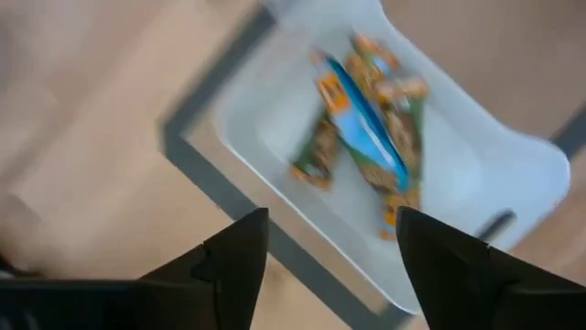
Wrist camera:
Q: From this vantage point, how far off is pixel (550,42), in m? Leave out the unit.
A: 0.249
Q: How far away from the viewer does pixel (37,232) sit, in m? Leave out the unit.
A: 0.303
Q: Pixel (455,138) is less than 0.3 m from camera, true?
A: yes
